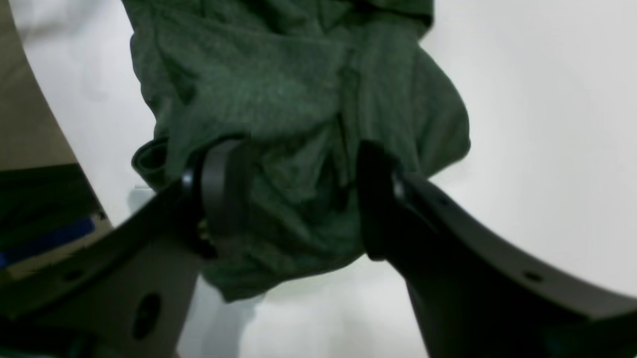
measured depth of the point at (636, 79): 0.190 m
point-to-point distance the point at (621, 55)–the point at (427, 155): 0.168 m
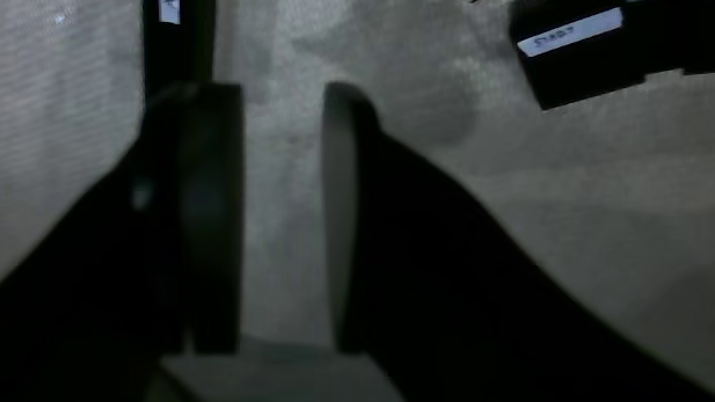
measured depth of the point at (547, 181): 0.648 m
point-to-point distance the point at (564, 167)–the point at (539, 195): 0.040 m
